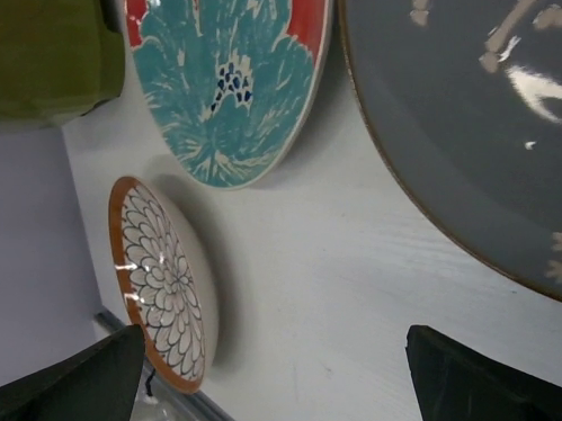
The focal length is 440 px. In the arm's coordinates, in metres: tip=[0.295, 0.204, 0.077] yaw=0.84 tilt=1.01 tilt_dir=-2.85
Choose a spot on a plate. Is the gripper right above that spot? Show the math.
Plate: at (230, 64)
Where the gripper would land: (432, 276)
Error right in the image: about -0.141 m
Error up in the image: about 0.093 m
Image right, in the arm's axes = (cos(yaw), sin(yaw)) = (cos(0.84), sin(0.84)) = (0.667, 0.745)
Image up, in the arm's axes = (-sin(yaw), cos(yaw)) = (-0.745, 0.667)
Move = error right * image right + error up * image up = -0.141 * (0.667, 0.745) + 0.093 * (-0.745, 0.667) = (-0.163, -0.043) m
Target = tip + move = (0.295, 0.204) + (-0.163, -0.043) = (0.132, 0.161) m
Distance to move = sqrt((-0.163)^2 + (-0.043)^2) = 0.169 m
Lined up (within 0.02 m)? 0.169 >= 0.02, so no
